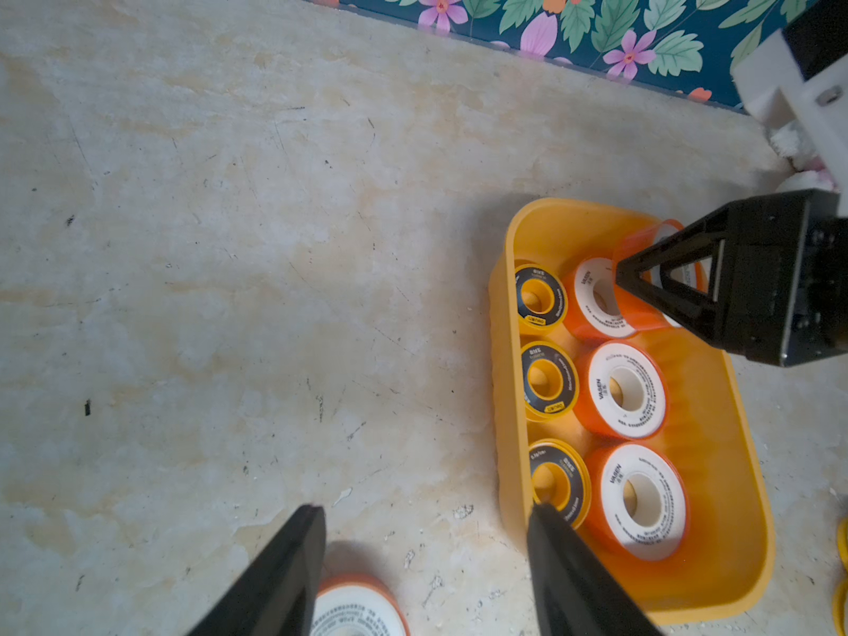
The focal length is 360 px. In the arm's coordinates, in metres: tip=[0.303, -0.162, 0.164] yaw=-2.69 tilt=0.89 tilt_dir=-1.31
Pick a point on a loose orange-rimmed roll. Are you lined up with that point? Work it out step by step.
Loose orange-rimmed roll: pixel (359, 610)
Where the gripper would land, going straight down: (380, 497)
Offset right in the image ≈ -0.011 m
Offset up in the image ≈ -0.052 m
Image right, in the arm's axes = (cos(yaw), sin(yaw)) = (cos(-2.69), sin(-2.69)) = (-0.900, -0.436)
Image up, in the arm's axes = (-sin(yaw), cos(yaw)) = (0.436, -0.900)
Move = offset right * image right + offset up * image up = -0.011 * (-0.900, -0.436) + (-0.052) * (0.436, -0.900) = (-0.013, 0.052) m
Goal = tip + move = (0.303, -0.162) + (-0.013, 0.052) = (0.290, -0.110) m
Length of the move = sqrt((-0.013)^2 + 0.052^2) = 0.054 m
Lined up (within 0.02 m)? 0.054 >= 0.02, so no
